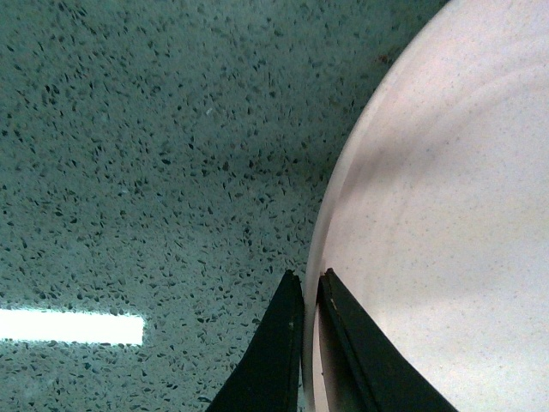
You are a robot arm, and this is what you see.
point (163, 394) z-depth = 5.6 inches.
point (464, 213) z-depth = 4.9 inches.
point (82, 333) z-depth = 5.3 inches.
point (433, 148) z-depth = 4.7 inches.
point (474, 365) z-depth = 5.2 inches.
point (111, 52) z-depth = 4.8 inches.
